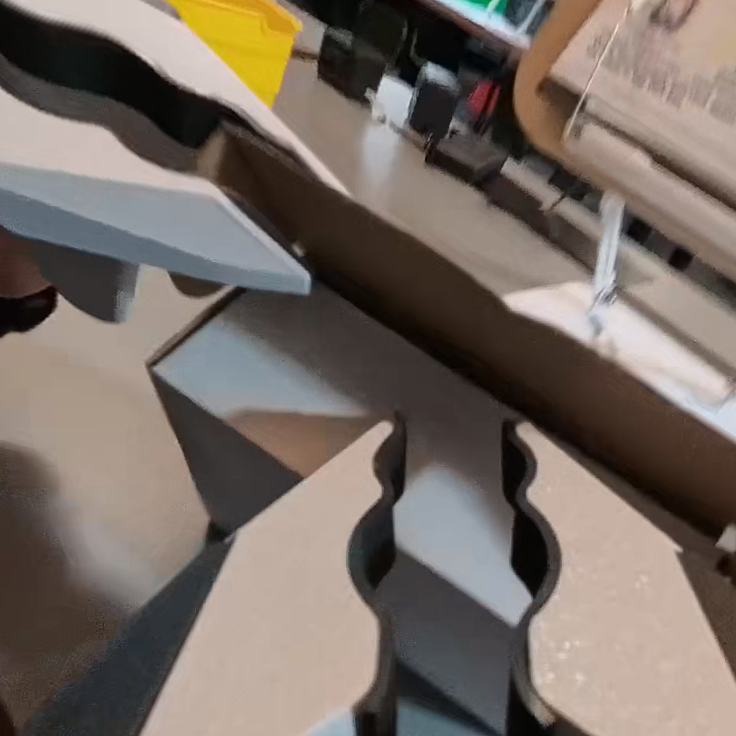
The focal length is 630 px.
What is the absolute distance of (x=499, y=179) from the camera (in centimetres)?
78.1

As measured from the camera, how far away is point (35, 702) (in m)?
0.184

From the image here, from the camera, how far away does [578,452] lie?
5.87 inches

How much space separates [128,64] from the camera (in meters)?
0.175

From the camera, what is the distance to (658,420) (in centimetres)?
12.2

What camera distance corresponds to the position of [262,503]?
183mm

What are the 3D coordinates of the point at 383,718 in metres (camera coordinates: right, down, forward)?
(0.002, 0.041, 0.067)

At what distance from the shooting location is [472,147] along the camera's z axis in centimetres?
77.8

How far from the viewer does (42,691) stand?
0.187m

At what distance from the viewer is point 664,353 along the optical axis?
521 millimetres

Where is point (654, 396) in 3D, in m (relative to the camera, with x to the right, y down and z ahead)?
(0.058, 0.006, 0.119)

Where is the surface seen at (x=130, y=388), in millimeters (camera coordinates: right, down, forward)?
(-105, 13, 308)
